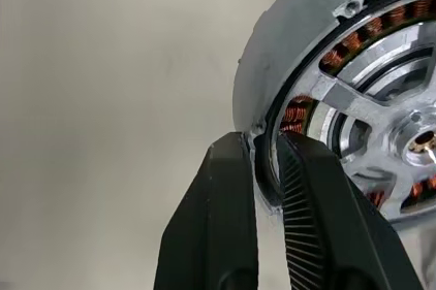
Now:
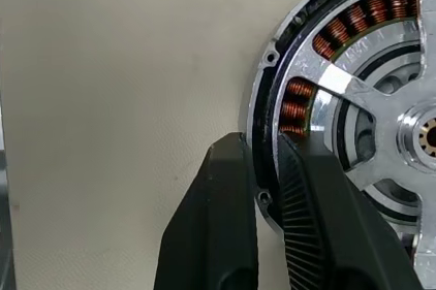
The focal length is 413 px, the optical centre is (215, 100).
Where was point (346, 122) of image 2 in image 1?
moved
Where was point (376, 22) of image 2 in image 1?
moved
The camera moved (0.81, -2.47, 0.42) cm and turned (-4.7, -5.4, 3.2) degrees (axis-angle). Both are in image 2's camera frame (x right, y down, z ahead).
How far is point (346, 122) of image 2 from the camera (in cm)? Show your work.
In image 1: it moved, so can't triangulate
Depth: about 11.4 cm
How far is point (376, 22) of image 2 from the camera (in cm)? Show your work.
In image 1: it moved, so can't triangulate
Depth: about 11.4 cm
